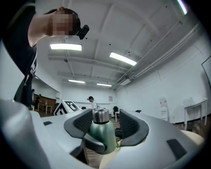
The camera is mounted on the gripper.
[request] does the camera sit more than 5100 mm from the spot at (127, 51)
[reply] No
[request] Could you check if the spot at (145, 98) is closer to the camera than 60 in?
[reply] No
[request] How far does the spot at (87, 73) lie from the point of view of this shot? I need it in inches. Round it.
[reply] Around 139 in.
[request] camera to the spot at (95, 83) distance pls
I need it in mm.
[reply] About 4676 mm.
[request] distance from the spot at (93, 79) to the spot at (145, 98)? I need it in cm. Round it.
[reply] 376 cm
